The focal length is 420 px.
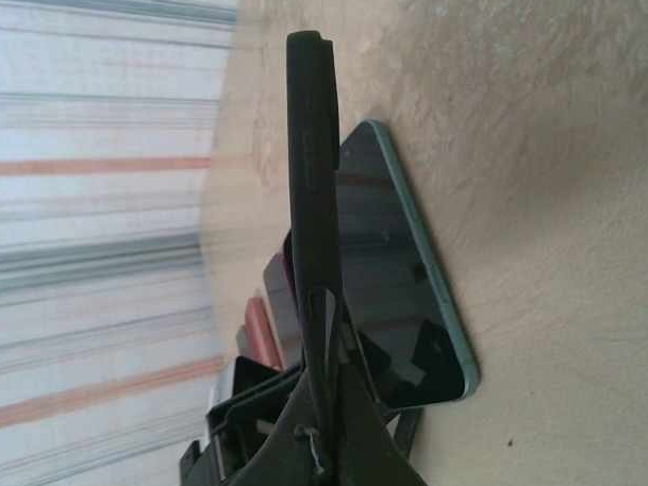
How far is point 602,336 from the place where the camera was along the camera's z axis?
5.15 inches

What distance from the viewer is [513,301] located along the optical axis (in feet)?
0.529

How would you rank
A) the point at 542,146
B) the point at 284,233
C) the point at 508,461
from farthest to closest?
the point at 284,233 > the point at 508,461 > the point at 542,146

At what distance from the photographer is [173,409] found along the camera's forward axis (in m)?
0.783

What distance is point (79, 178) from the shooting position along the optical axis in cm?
61.8

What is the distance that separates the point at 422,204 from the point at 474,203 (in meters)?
0.033

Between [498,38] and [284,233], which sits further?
[284,233]

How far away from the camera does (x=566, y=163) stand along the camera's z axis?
0.442ft

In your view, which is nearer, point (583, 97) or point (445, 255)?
point (583, 97)

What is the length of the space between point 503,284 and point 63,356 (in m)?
0.826

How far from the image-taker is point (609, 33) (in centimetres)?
11.8

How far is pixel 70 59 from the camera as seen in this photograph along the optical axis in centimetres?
43.8

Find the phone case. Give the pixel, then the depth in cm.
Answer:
(314, 203), 8.5 cm

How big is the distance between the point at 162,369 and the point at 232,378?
612 millimetres

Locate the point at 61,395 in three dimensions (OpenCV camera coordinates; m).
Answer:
(-0.461, 0.267, 0.732)

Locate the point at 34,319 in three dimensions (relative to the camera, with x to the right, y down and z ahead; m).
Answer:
(-0.529, 0.140, 0.764)

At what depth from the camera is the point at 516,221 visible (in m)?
0.156

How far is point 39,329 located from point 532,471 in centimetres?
84.9
